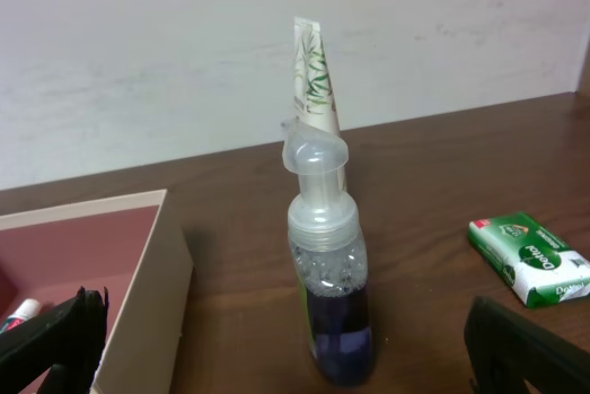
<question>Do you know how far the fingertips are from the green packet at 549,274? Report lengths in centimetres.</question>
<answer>26.8</answer>
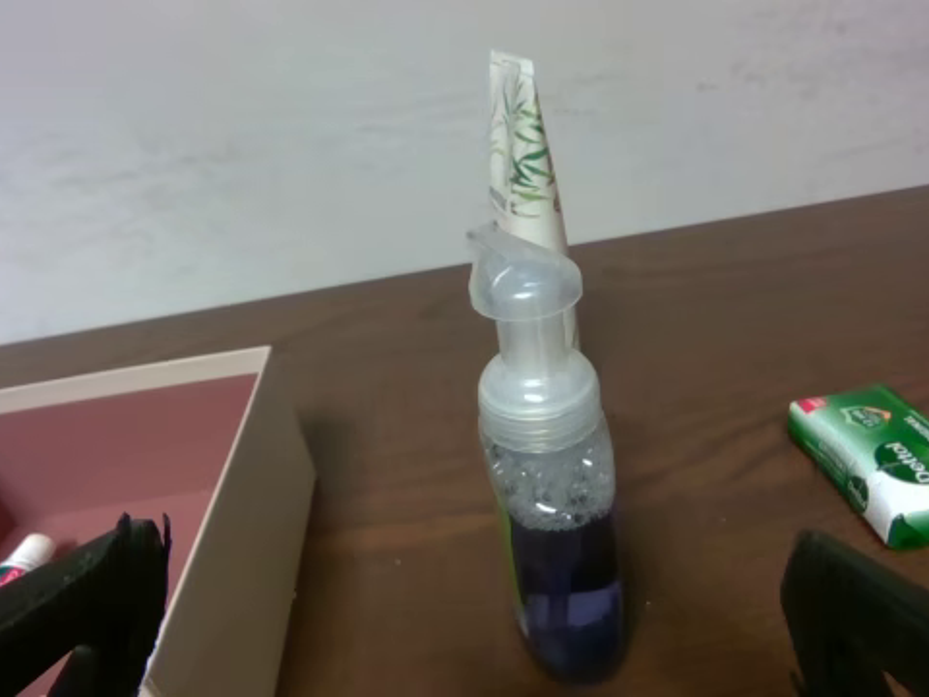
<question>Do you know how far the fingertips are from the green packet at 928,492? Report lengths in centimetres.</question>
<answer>26.9</answer>
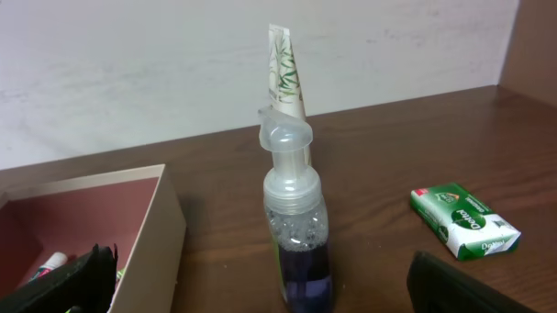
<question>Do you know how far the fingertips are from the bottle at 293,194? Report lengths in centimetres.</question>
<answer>10.1</answer>
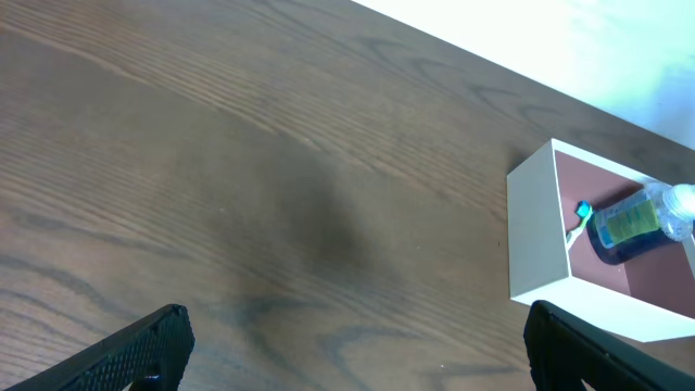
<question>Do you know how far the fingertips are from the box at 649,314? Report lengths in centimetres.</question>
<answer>43.7</answer>
